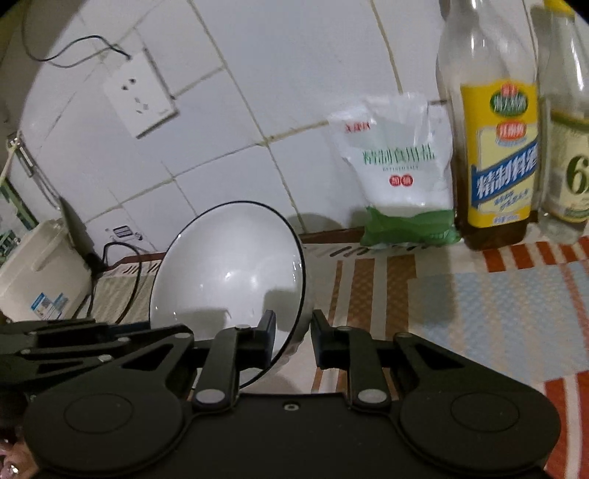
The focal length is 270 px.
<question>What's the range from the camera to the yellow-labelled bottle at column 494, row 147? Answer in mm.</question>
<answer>154</answer>
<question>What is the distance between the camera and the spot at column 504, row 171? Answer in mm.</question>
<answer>164</answer>
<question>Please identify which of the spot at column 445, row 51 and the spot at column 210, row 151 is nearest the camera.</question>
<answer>spot at column 445, row 51</answer>
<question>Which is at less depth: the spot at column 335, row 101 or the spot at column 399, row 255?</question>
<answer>spot at column 335, row 101</answer>
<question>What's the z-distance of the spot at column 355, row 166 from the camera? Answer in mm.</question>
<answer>253</answer>
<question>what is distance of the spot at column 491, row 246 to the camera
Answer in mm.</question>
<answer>217</answer>
